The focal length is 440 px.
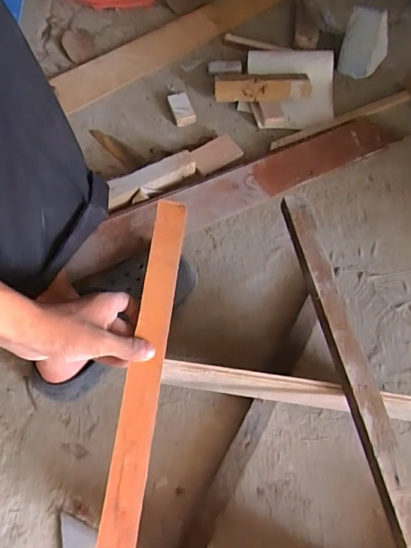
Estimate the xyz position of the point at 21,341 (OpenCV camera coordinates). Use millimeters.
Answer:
(-162, 59, 383)

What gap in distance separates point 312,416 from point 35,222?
460 mm

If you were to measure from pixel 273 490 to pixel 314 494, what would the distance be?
53mm

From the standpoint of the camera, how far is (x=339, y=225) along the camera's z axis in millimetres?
788

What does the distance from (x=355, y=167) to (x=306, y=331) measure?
1.209ft

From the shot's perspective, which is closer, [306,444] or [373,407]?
[373,407]

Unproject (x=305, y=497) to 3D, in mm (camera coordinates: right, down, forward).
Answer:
(130, 291, 590)

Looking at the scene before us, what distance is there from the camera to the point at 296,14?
1.10 m

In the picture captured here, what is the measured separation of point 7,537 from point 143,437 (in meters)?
0.29

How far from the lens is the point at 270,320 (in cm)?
68.6

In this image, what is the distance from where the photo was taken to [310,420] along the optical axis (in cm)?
63.8

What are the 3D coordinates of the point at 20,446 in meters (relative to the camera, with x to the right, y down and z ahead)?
(-0.253, 0.235, 0.602)

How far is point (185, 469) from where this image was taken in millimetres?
595

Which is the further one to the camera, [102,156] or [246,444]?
[102,156]

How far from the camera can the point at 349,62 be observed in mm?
954

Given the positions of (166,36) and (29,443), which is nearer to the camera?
(29,443)

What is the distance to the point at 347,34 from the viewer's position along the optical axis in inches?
36.71

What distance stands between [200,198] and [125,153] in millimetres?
193

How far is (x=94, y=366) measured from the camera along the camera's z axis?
0.59 metres

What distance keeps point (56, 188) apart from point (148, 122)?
0.46 metres

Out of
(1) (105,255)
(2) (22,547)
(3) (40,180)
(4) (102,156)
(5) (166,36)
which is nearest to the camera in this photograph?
(3) (40,180)

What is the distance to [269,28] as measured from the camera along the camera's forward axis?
43.34 inches

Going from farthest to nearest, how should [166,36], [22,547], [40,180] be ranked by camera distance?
[166,36]
[22,547]
[40,180]
